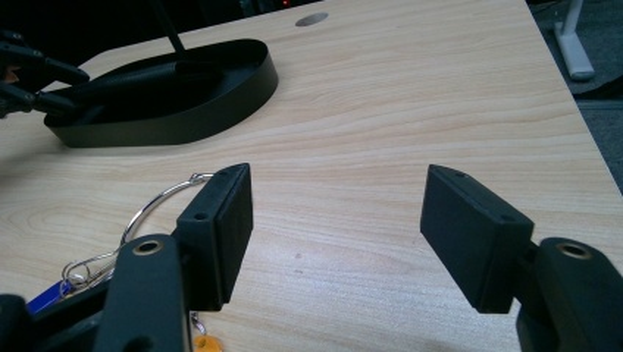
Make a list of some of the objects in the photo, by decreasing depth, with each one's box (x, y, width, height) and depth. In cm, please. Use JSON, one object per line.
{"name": "black tray", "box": [44, 40, 234, 108], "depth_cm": 38.0}
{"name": "metal key ring", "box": [59, 173, 154, 125], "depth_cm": 18.9}
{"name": "blue key tag", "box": [28, 280, 43, 35], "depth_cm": 18.7}

